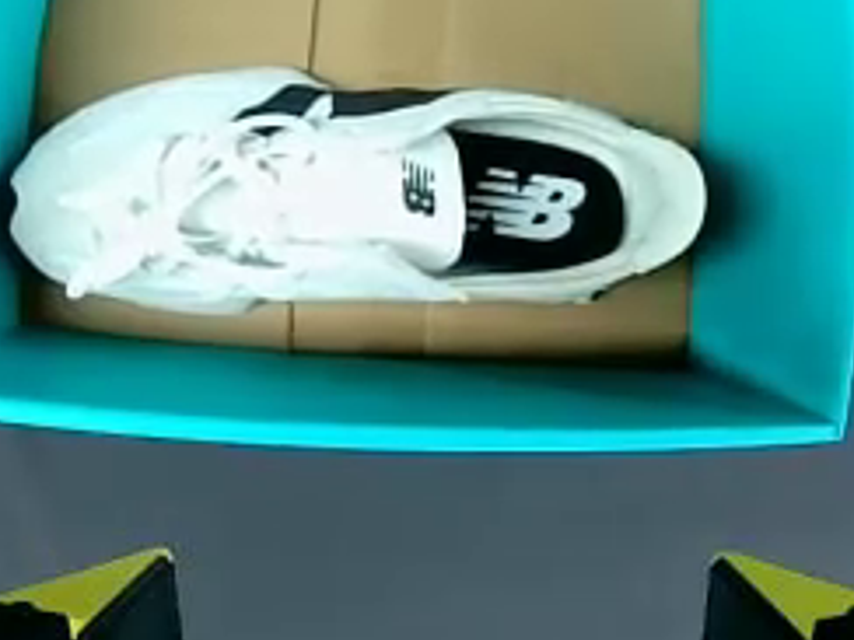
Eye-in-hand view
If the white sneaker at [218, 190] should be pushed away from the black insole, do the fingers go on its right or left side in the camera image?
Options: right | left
right

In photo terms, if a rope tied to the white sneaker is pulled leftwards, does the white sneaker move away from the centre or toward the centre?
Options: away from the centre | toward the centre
away from the centre

